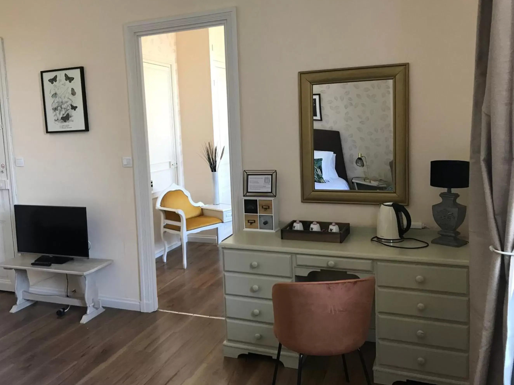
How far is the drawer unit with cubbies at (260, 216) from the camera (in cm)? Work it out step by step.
Endpoints: (244, 214), (278, 214)
Physical size ≈ 24.1 cm
Size in pixels = 278 − 244 = 34 px
Focal length ≈ 440 px
Depth = focal length × physical size ÷ size in pixels = 440 × 24.1 ÷ 34 = 311.9 cm
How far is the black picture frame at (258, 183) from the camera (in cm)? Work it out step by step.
Endpoints: (243, 183), (276, 183)
Physical size ≈ 23.9 cm
Size in pixels = 276 − 243 = 33 px
Depth = focal length × physical size ÷ size in pixels = 440 × 23.9 ÷ 33 = 318.7 cm
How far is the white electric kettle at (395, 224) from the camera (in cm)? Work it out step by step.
Endpoints: (393, 202), (393, 242)
Physical size ≈ 24.1 cm
Size in pixels = 242 − 202 = 40 px
Depth = focal length × physical size ÷ size in pixels = 440 × 24.1 ÷ 40 = 265.1 cm
